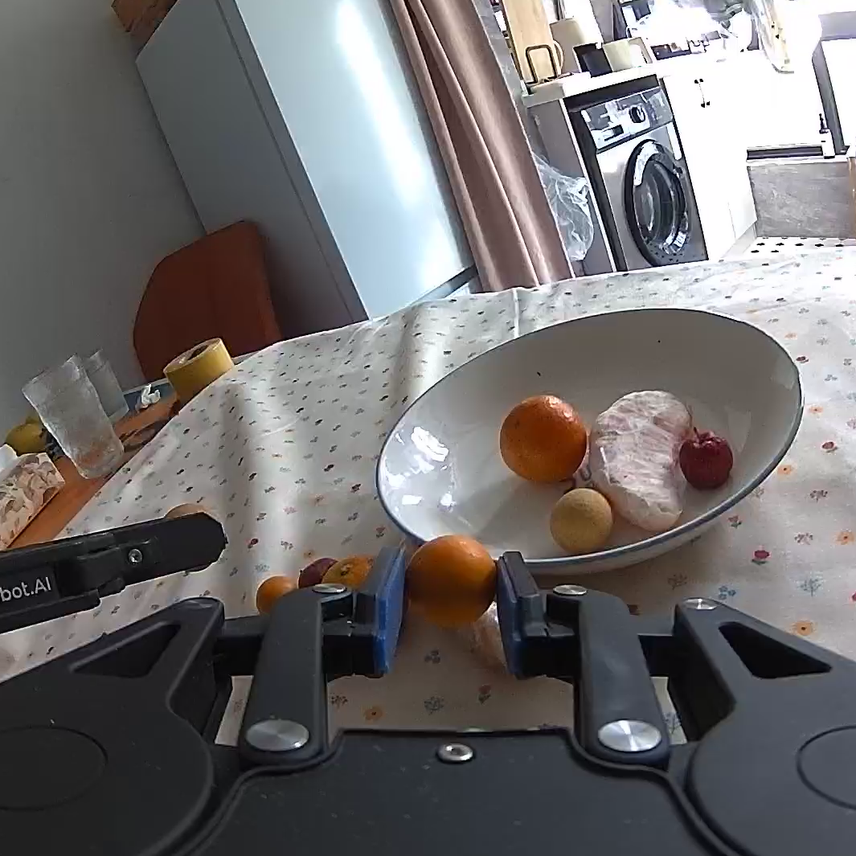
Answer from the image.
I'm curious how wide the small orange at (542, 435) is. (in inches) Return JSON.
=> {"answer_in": 1.6}
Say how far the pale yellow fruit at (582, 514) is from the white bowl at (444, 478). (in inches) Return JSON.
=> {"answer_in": 3.5}
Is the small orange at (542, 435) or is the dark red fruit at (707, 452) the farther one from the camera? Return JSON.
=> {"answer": "small orange"}
